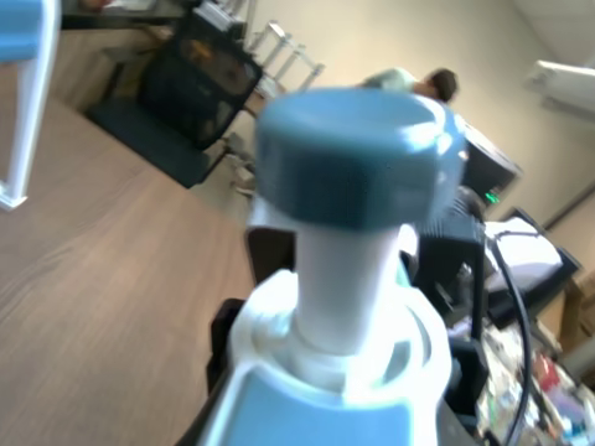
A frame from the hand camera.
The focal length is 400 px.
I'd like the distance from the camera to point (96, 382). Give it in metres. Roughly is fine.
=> Around 0.47 metres.
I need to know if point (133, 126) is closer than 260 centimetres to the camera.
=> Yes
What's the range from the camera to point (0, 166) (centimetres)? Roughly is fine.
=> Roughly 60 centimetres from the viewpoint.
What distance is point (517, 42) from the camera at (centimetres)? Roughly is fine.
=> It's 384 centimetres away.
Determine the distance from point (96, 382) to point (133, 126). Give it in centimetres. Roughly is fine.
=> Straight line: 138 centimetres.
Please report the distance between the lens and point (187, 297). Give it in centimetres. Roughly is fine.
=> Maybe 68 centimetres.
